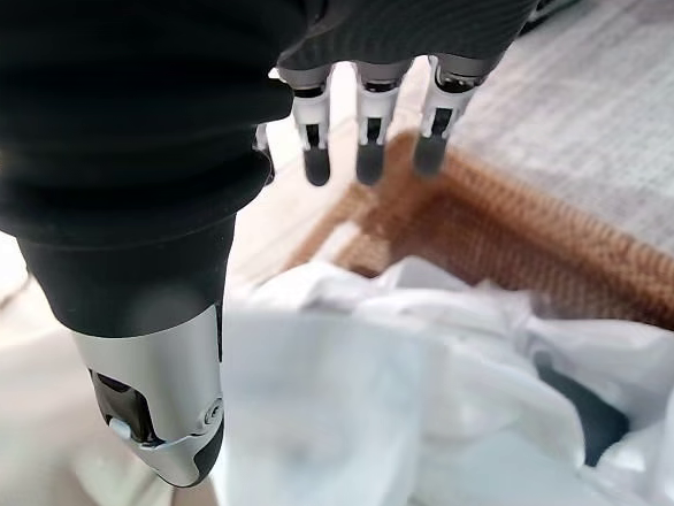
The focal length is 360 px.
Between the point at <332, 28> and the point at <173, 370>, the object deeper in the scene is the point at <332, 28>.
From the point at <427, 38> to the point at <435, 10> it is 1.1 cm.
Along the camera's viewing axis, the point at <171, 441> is 7.2 cm out.
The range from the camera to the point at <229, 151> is 5.7 cm.
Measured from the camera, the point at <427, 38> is 9.5 cm away.
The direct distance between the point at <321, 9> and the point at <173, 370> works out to 7.0 cm.
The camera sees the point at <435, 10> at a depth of 8.4 cm.
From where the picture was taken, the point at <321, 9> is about 6.7 cm away.
